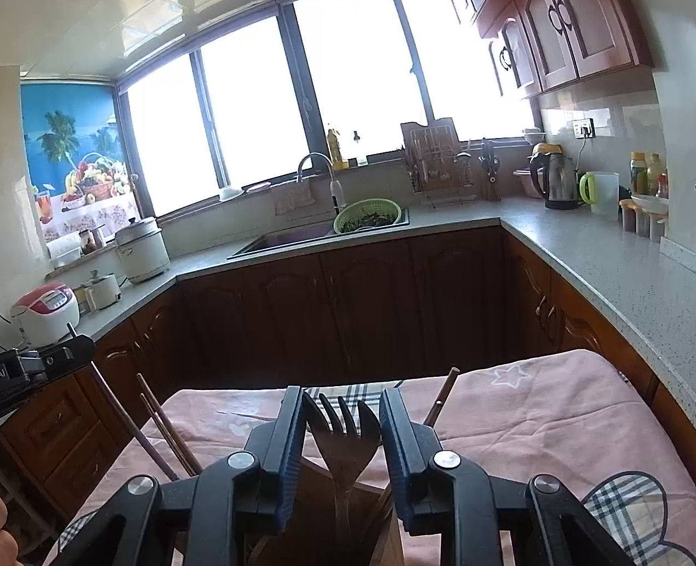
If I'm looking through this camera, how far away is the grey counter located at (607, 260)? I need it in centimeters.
I'd say 60.2cm.
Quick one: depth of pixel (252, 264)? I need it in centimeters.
Pixel (252, 264) sits about 134.7cm away.
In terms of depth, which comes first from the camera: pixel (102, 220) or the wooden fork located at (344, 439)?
The wooden fork located at (344, 439), by the look of it.
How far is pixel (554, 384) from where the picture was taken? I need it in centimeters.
39.1cm.
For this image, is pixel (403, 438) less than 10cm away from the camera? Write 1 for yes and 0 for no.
1
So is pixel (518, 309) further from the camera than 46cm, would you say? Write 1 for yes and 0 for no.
1
